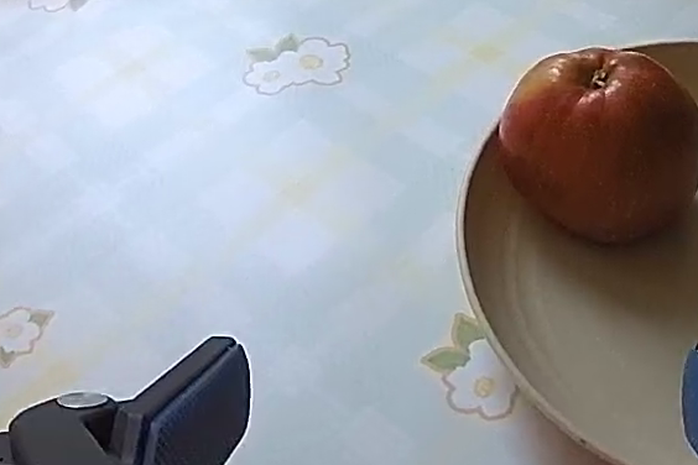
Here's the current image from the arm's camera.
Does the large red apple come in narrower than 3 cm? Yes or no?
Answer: No.
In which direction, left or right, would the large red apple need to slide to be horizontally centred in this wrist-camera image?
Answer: Left.
